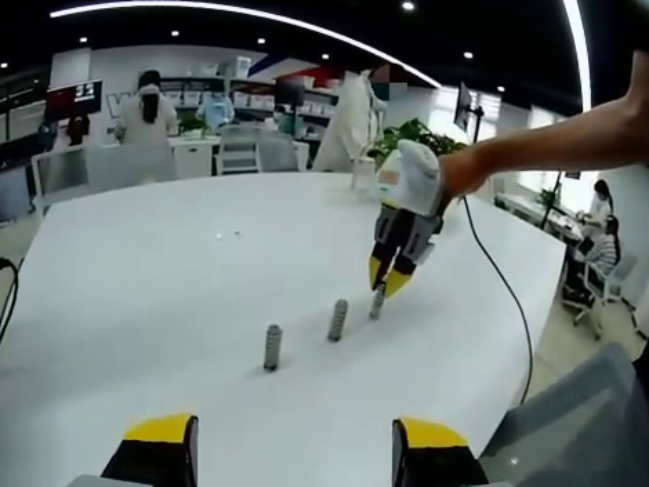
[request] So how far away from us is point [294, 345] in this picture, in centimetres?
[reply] 33.4 cm
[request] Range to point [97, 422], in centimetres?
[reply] 17.3 cm
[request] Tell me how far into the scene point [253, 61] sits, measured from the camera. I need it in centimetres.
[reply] 494.6 cm
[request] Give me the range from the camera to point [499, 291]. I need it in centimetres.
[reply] 57.3 cm
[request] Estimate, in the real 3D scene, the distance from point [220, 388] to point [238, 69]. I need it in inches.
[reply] 233.0 in
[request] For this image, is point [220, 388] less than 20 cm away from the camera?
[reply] No
